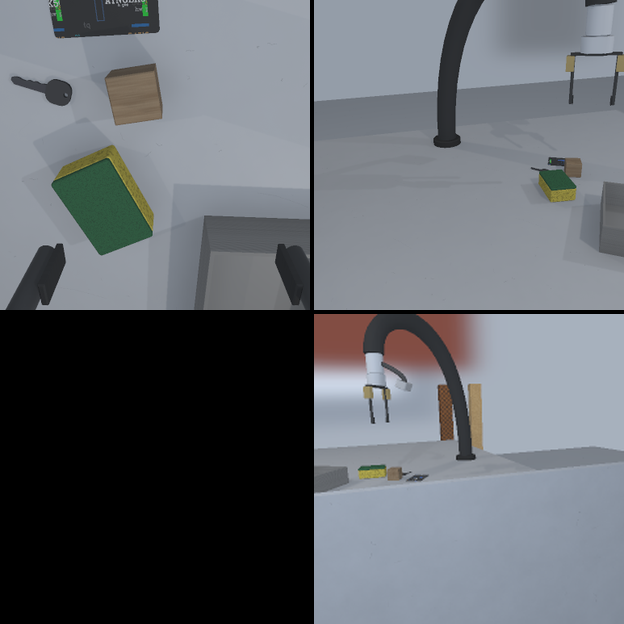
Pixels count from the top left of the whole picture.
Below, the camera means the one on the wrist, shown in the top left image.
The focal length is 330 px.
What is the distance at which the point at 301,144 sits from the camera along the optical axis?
30.5 centimetres

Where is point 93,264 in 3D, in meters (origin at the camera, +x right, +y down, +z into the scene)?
(-0.069, 0.123, 0.373)

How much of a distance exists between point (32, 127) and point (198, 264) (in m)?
0.23

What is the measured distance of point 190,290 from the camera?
1.262 ft

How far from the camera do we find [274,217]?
1.114 ft

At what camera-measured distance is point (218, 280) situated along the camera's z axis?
37.3 centimetres

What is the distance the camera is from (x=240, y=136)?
0.997 ft

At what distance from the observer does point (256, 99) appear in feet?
0.95

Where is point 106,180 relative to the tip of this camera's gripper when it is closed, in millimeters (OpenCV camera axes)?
(-48, -15, 164)

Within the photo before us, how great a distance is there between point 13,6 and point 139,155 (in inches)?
6.31

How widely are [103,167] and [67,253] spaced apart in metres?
0.14

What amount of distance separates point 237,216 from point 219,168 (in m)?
0.06

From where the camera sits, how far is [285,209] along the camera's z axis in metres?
0.34

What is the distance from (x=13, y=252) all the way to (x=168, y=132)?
22.2cm

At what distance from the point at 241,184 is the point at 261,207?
35 mm

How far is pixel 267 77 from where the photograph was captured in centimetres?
28.0

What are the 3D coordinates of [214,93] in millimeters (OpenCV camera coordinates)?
(52, -54, 288)

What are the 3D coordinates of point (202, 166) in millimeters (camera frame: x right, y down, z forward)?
(46, 11, 318)

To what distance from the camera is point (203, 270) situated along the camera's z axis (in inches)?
13.17
